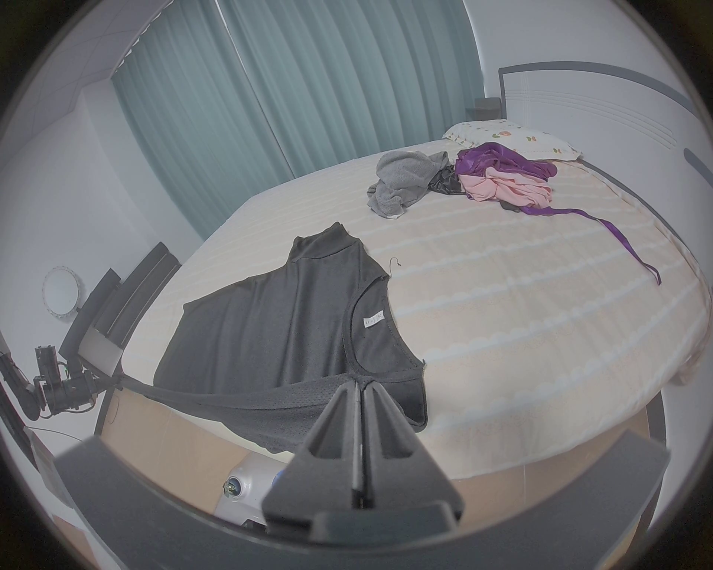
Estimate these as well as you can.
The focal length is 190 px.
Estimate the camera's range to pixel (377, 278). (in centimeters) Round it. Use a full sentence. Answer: The camera sees pixel (377, 278) at a depth of 32 centimeters.
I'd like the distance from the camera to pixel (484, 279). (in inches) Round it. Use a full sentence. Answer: Pixel (484, 279) is at a depth of 10 inches.
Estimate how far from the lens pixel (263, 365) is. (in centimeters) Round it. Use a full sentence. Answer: The distance between the lens and pixel (263, 365) is 27 centimeters.
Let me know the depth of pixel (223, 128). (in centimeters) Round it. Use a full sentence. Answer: In camera coordinates, pixel (223, 128) has a depth of 118 centimeters.
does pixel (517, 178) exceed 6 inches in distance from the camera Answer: Yes.
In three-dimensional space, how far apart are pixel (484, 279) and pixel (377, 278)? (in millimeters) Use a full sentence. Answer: The segment joining pixel (484, 279) and pixel (377, 278) has a length of 173 millimeters.
